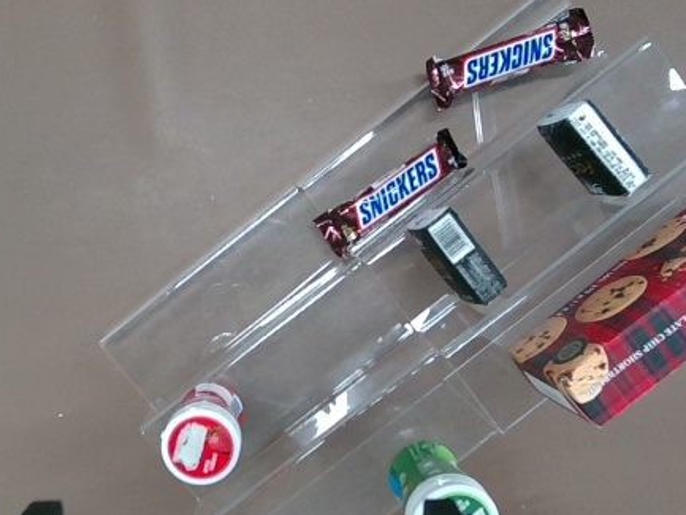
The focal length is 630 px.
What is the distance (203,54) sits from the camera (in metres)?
0.56

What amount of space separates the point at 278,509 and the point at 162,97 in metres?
0.37

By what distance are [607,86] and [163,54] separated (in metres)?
0.38

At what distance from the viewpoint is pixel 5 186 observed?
544mm

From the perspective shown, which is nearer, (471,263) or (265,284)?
(471,263)

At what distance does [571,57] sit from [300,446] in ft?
1.29

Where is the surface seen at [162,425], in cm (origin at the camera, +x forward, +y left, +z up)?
(51.2, 15.2, -14.2)

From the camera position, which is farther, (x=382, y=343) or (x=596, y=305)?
(x=382, y=343)

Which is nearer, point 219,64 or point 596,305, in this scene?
point 596,305

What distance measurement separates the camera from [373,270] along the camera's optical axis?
1.909 ft

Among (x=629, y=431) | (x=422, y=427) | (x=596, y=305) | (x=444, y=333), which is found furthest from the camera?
(x=629, y=431)

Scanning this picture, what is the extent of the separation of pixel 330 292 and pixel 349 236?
8.4 centimetres

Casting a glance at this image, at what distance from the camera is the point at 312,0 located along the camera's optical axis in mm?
567

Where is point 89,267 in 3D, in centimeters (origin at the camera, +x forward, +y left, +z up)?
(55.3, 22.9, -0.8)

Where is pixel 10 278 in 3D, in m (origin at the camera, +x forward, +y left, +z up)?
(0.547, 0.300, -0.018)

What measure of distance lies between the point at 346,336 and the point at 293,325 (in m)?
0.05

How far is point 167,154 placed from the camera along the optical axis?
0.56 m

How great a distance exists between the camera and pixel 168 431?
414 millimetres

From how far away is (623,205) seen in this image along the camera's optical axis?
494 mm

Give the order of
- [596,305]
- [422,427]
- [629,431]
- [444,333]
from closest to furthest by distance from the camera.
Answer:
[596,305] < [422,427] < [444,333] < [629,431]

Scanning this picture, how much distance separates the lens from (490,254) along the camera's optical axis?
1.917 ft

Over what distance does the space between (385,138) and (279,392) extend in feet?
0.82

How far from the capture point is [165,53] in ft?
1.82
